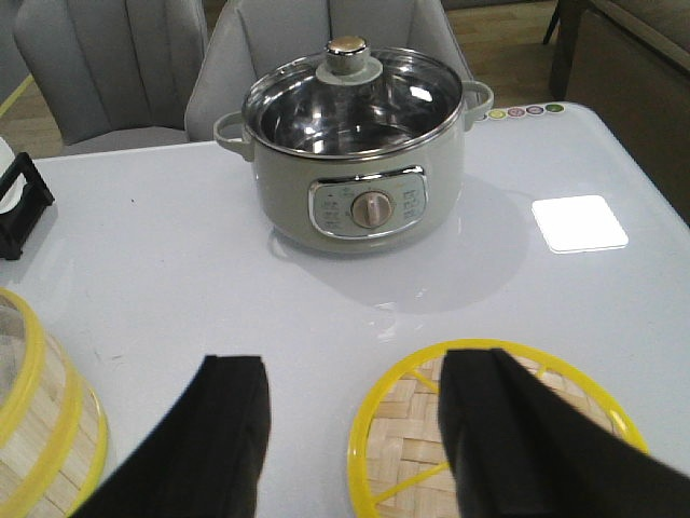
(1) Printing this photo line by line beginning at the top, would the dial seen at (372, 207) start printing earlier than the woven yellow-rimmed lid seen at (399, 472)?
(a) yes
(b) no
Solution: (a) yes
(2) Scanning this photo from top to bottom, which of the dial seen at (372, 207) or the woven yellow-rimmed lid seen at (399, 472) do you reach last?
(a) the dial
(b) the woven yellow-rimmed lid
Solution: (b) the woven yellow-rimmed lid
